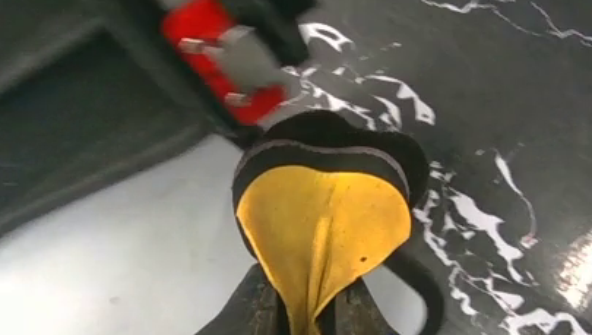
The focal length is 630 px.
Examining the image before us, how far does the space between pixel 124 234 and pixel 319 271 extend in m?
0.046

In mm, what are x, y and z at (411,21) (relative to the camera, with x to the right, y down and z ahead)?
(54, -67, 296)

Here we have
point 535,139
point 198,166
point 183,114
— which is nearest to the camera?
point 183,114

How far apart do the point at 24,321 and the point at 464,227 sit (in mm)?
186

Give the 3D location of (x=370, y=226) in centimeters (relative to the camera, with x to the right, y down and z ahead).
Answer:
(1.4, 1.1, 11.8)

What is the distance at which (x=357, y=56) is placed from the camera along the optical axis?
29.6cm

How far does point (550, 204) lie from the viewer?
0.884ft

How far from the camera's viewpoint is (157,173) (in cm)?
13.4

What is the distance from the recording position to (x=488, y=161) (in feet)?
0.909

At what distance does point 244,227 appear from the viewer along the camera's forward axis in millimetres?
117

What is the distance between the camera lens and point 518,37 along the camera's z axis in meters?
0.289

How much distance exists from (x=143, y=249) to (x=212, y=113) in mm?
57

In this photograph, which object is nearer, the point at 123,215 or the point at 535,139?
the point at 123,215

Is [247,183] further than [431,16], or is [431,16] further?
[431,16]

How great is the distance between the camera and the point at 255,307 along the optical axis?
11.1cm

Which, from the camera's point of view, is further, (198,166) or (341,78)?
(341,78)

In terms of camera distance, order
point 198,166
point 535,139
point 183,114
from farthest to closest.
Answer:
point 535,139 → point 198,166 → point 183,114

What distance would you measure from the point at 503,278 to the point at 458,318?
0.026 m

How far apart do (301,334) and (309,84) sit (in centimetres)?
19.0

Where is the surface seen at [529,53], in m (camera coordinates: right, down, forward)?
(0.106, -0.051, 0.286)

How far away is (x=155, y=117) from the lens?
108 mm

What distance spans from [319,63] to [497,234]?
11.2 cm

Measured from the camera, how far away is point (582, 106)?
278 mm
